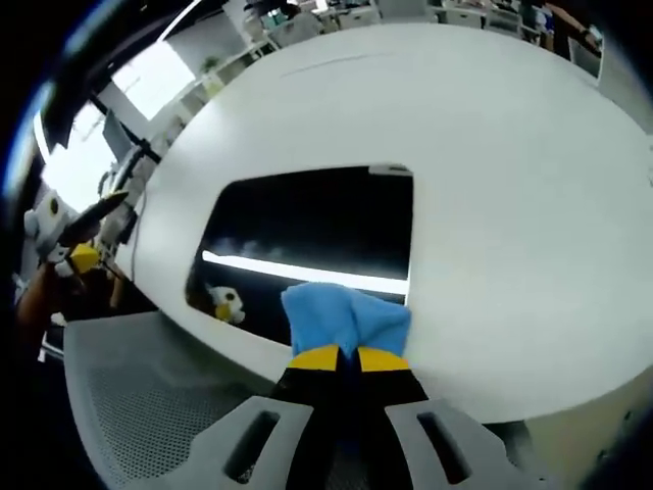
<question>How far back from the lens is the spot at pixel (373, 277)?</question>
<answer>141 mm</answer>
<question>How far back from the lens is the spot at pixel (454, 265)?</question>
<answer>130 mm</answer>
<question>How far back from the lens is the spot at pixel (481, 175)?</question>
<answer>148 mm</answer>
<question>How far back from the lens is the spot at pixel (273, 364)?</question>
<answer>141 mm</answer>
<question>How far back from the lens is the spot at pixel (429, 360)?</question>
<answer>112 mm</answer>
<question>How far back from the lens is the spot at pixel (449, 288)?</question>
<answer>126 mm</answer>
